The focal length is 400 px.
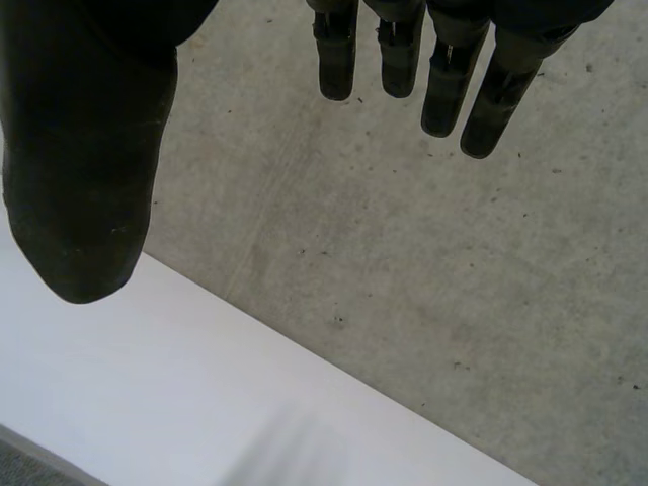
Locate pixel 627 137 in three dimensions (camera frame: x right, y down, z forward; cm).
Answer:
(44.0, -14.7, 56.7)

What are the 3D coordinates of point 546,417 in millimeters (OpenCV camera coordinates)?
(352, 278, 616)

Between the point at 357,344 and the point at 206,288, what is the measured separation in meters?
0.30

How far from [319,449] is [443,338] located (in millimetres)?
273

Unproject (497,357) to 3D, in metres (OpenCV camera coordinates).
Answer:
(0.281, 0.188, 0.630)

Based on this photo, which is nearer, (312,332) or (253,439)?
(253,439)

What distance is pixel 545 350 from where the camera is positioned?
61.1 cm

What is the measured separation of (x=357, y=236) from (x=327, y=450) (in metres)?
0.33

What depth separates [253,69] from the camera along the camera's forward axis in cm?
70.5

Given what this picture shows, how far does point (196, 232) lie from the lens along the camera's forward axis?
753 mm

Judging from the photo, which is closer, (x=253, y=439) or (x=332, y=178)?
(x=253, y=439)

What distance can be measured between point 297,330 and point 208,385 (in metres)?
0.22

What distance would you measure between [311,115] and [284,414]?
1.548 feet

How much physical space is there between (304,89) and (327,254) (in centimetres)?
28.6

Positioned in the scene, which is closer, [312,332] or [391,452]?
[391,452]

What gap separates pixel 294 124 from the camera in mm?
692

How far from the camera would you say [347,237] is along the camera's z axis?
67.9 centimetres

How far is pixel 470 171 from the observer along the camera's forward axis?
0.62m

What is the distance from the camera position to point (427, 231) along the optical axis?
64.5cm

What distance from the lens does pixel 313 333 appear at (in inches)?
27.82

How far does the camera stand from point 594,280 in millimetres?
588
